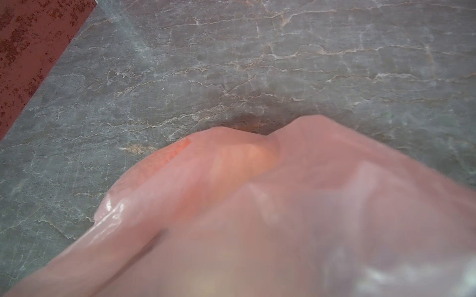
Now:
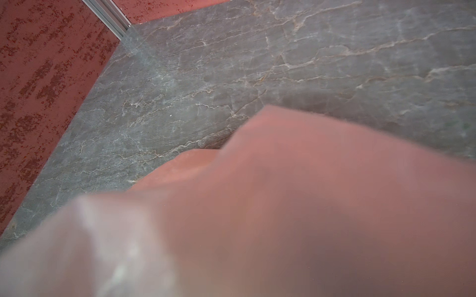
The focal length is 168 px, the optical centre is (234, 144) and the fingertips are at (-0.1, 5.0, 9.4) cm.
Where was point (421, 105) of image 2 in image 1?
[368, 99]
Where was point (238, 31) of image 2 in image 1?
[231, 16]
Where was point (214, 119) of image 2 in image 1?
[207, 96]
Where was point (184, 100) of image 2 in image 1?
[177, 76]
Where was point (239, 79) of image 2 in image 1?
[231, 62]
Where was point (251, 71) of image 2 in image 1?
[242, 56]
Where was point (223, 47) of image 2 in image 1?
[216, 29]
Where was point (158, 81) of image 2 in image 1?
[148, 53]
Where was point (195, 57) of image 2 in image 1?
[187, 34]
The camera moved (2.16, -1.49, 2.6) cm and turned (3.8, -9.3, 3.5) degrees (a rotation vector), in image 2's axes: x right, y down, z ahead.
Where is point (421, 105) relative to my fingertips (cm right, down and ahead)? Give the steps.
In image 1: (368, 99)
Lens distortion: small, but non-square pixels can throw off triangulation
Depth ≈ 13.1 cm
Right of the camera ≈ 14.7 cm
Down from the camera ≈ -2.8 cm
Offset = (right, down, depth) − fingertips = (14.7, -2.8, 13.1) − (-0.1, 5.0, 9.4) = (14.8, -7.8, 3.7) cm
Between the fingers? no
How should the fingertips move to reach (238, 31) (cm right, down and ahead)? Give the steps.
In image 1: (231, 16)
Lens distortion: small
Corrected for the turn = (231, 16) rotated by (-3.8, 9.3, -3.5) degrees = (251, 32)
Shift in x = 251 − 238 = 13 px
Pixels from centre = 251 − 234 = 17 px
Depth = (focal length × move right − pixels from centre × move ahead) / shift = (168 × 2.16 − 17 × 2.6) / 13 = (362.88 − 44.2) / 13 = 318.68 / 13 = 24.5 cm
Right of the camera ≈ 0.6 cm
Down from the camera ≈ -15.5 cm
Offset = (right, down, depth) − fingertips = (0.6, -15.5, 24.5) − (-0.1, 5.0, 9.4) = (0.7, -20.5, 15.1) cm
Between the fingers? no
